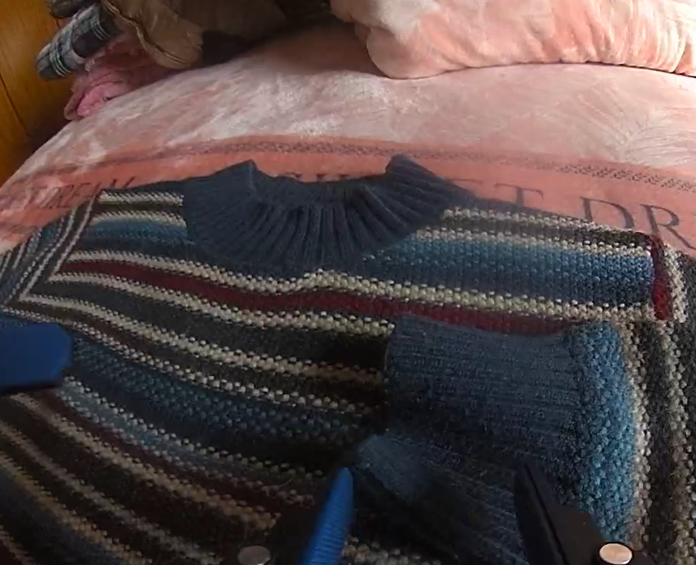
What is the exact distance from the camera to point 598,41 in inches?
14.60

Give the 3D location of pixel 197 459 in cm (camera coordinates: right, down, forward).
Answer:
(-6.5, 6.9, 16.1)

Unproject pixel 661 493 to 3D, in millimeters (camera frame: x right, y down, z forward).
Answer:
(102, 67, 101)

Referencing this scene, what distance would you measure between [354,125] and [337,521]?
0.323 meters

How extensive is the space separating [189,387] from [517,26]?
432 mm

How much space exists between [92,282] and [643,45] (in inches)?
23.36

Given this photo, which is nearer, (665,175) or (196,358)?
(196,358)

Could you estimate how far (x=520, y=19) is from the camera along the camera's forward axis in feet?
1.173

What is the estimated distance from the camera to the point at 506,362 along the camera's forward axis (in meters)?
0.145

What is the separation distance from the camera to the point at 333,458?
150 mm

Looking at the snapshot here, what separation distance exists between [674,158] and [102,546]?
0.441 metres

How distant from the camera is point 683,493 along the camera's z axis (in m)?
0.097

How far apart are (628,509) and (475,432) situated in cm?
5.9

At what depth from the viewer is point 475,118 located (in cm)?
33.5

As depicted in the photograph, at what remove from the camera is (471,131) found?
319 mm

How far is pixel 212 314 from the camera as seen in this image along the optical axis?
0.214 metres

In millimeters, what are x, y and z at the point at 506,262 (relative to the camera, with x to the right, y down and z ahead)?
(73, -11, 192)

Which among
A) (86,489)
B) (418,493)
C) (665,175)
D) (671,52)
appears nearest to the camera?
(418,493)

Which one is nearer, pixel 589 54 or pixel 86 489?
pixel 86 489

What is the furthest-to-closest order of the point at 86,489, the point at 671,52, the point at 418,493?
1. the point at 671,52
2. the point at 86,489
3. the point at 418,493

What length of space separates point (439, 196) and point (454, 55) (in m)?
0.257

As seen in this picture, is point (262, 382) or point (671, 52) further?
point (671, 52)

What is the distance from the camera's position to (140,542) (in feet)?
0.456
